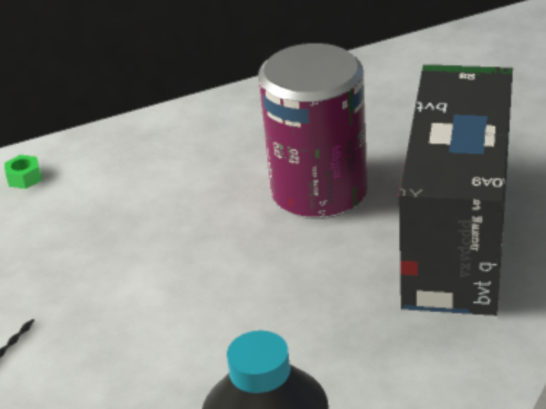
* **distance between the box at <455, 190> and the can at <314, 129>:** 13.3 cm
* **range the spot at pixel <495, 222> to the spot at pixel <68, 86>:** 68.9 cm
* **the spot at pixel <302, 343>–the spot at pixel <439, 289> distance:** 9.6 cm
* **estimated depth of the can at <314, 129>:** 80.0 cm
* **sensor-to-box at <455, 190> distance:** 70.7 cm
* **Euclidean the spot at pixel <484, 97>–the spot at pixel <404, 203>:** 12.2 cm
